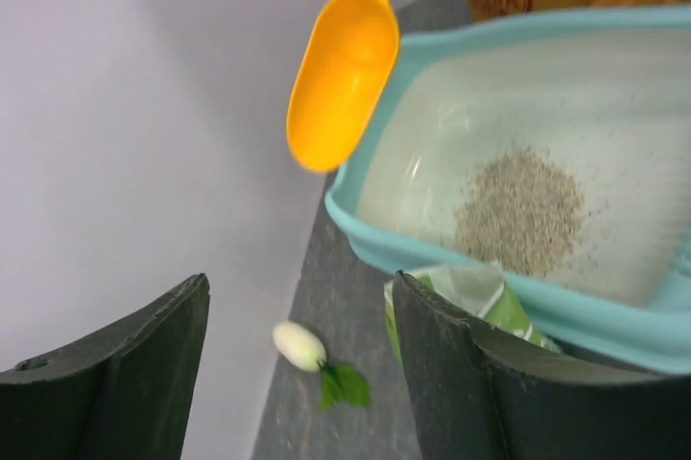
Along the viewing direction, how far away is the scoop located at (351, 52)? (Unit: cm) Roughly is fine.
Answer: approximately 29 cm
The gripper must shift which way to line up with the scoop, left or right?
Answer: right
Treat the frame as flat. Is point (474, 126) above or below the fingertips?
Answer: above
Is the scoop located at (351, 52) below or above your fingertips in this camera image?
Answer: above
